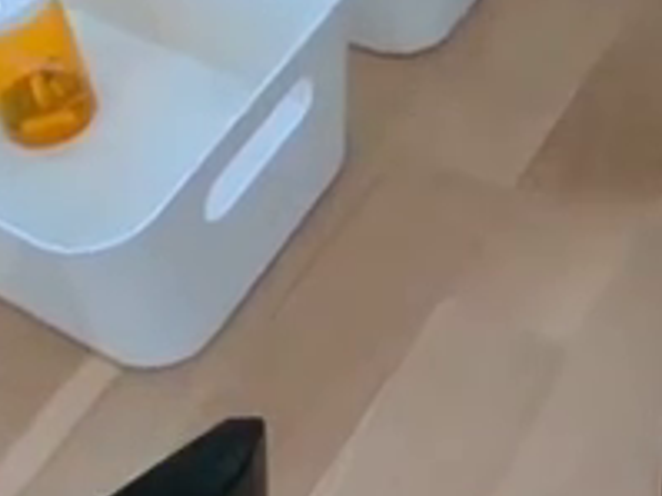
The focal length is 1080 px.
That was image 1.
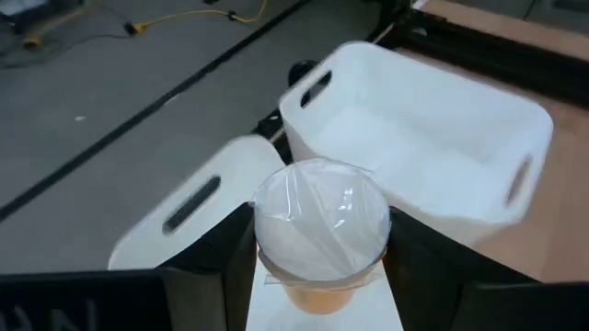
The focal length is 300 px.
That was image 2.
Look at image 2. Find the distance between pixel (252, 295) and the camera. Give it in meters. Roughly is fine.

Pixel (252, 295) sits about 0.08 meters away.

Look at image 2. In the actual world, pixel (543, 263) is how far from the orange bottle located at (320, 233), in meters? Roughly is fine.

0.26 meters or so.

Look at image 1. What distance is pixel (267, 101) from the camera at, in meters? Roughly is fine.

The camera is 0.33 meters from pixel (267, 101).

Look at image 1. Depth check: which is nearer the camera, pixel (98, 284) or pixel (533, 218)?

Pixel (98, 284) is closest.

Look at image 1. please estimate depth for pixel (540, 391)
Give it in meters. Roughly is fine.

About 0.34 meters from the camera.

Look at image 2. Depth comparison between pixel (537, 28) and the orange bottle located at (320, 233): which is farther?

That would be pixel (537, 28).

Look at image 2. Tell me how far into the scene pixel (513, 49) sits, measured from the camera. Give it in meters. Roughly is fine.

It's about 0.40 meters away.

